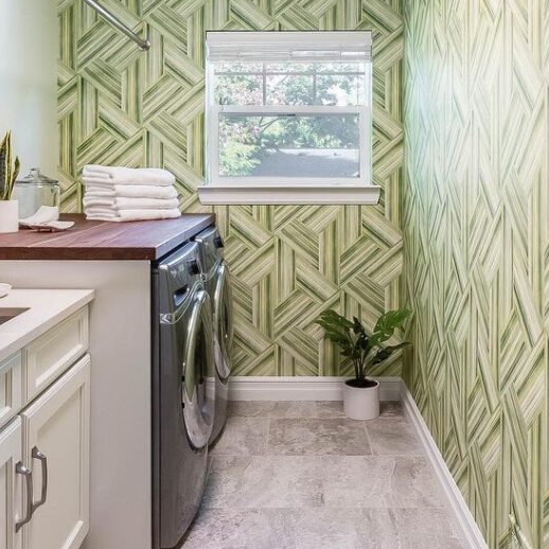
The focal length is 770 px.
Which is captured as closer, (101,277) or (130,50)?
(101,277)

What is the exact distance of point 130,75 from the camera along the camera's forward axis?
4059 mm

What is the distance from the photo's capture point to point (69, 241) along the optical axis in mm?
2441

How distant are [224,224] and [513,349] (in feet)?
7.57

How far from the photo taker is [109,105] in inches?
160

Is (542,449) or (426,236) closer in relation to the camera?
(542,449)

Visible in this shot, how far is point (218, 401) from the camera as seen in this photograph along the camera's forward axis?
3174mm

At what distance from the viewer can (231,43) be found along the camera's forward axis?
4.07 meters

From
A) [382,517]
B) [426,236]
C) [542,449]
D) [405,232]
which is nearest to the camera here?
[542,449]

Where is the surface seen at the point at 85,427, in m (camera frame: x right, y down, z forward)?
(-0.54, 0.44, 2.21)

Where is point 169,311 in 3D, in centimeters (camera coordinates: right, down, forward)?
(-31, 11, 230)

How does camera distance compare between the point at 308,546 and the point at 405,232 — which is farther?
the point at 405,232

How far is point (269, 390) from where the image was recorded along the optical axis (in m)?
4.17

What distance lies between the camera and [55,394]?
1893 millimetres

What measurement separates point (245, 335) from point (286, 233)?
1.94 ft

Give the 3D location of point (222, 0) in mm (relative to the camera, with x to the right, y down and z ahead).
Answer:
(-276, -1439, 4027)

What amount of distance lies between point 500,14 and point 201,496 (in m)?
1.83

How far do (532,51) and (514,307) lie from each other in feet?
2.12

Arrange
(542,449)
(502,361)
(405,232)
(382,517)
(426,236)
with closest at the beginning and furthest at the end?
1. (542,449)
2. (502,361)
3. (382,517)
4. (426,236)
5. (405,232)

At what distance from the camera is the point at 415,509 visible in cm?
276

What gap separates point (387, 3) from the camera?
403 cm

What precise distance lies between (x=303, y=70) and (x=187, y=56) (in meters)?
0.62

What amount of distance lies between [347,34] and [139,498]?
107 inches
